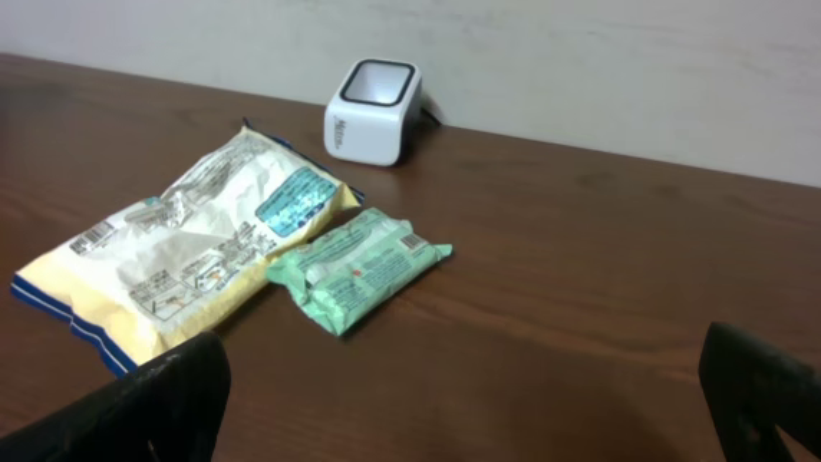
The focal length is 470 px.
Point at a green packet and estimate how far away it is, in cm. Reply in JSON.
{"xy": [342, 273], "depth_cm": 31.8}
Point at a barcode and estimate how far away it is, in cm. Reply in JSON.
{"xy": [94, 237], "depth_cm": 29.4}
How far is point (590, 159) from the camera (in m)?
0.563
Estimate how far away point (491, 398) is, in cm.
27.3
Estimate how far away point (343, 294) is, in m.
0.304
